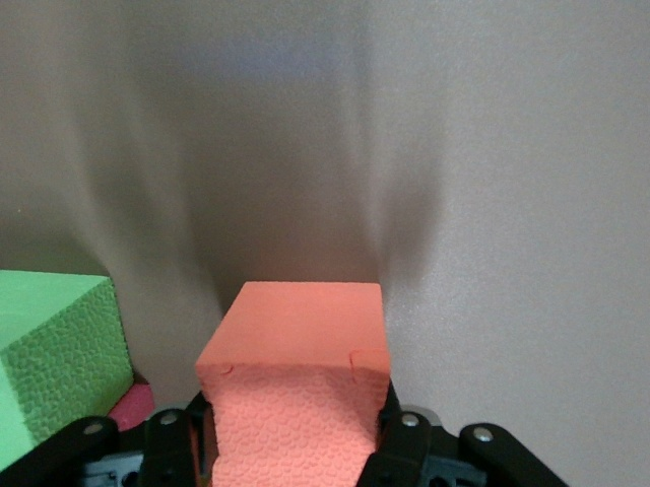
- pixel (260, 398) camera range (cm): 12.3
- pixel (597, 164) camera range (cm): 14.8
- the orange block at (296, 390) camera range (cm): 12.2
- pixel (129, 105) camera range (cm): 15.4
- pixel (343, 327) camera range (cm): 13.9
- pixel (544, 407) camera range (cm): 18.6
